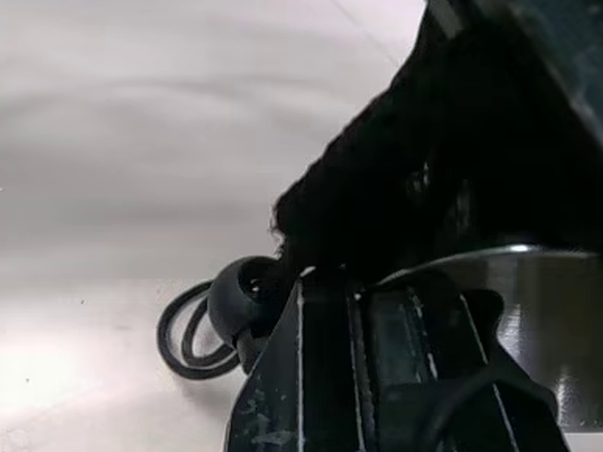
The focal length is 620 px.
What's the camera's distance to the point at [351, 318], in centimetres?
7.5 cm.
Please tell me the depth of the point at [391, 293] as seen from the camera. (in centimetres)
8.1 cm.
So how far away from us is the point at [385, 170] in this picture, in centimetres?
8.3 cm.
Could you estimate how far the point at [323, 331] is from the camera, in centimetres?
7.2 cm.
